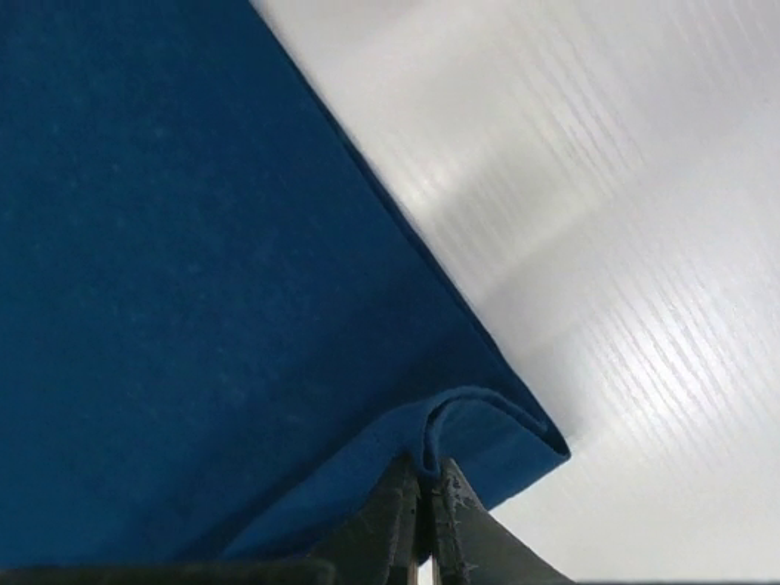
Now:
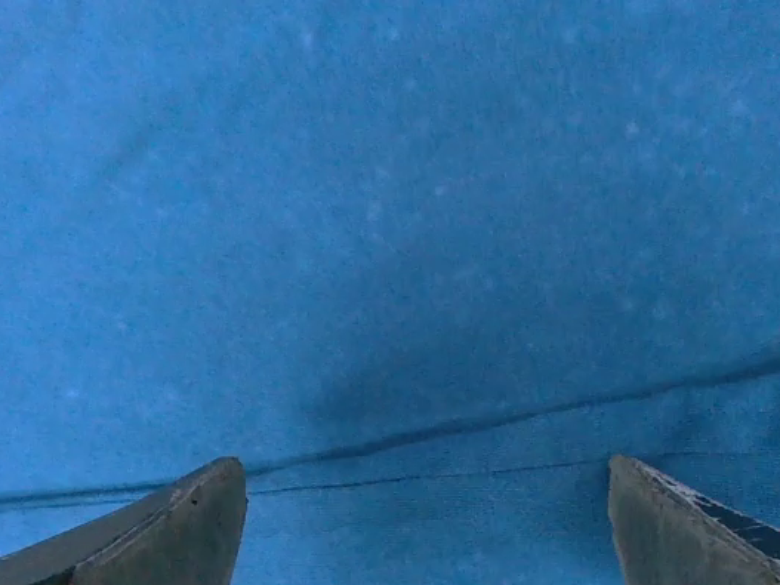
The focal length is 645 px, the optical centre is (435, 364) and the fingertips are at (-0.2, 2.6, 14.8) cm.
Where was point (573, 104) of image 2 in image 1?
[85, 199]
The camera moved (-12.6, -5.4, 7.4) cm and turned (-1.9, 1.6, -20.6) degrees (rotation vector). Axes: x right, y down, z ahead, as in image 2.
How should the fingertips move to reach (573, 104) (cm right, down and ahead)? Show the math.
In image 1: (85, 199)
Lens distortion: small
Without the rotation = (85, 199) rotated by (1.9, -1.6, 20.6) degrees = (144, 55)
Disparity in x = 144 - 573 = -429 px
Pixels from centre = 144 - 435 = -291 px
Depth = (focal length * move right - pixels from centre * move ahead) / disparity = (645 * (-12.6) - (-291) * 7.4) / (-429) = (-8127 - (-2153.4)) / (-429) = -5973.6 / (-429) = 13.9 cm
Right of the camera = (x - centre x) * depth / focal length = (573 - 435) * 13.9 / 645 = 3.0 cm
Down from the camera = (y - centre y) * depth / focal length = (104 - 364) * 13.9 / 645 = -5.6 cm
From the fingertips = (right, down, depth) - fingertips = (3.0, -5.6, 13.9) - (-0.2, 2.6, 14.8) = (3.2, -8.2, -0.9) cm
Is that point where the fingertips would close? no
